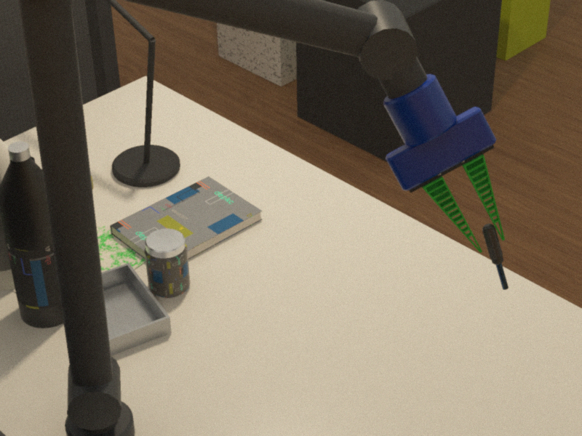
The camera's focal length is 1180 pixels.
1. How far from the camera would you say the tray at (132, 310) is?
6 feet
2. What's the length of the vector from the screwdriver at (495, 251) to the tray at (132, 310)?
2 feet
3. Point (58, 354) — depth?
6 feet
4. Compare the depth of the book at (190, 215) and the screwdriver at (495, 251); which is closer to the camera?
The screwdriver
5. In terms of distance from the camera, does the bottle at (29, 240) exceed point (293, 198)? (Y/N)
N
